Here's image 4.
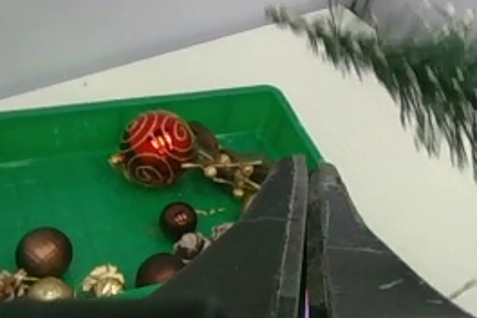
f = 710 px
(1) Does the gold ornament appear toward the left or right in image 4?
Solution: left
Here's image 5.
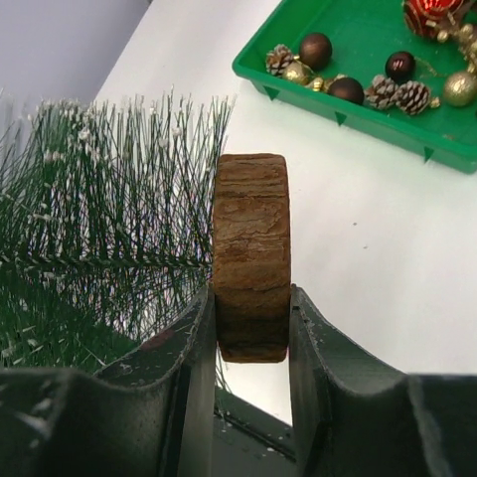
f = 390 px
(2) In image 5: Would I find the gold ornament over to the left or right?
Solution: right
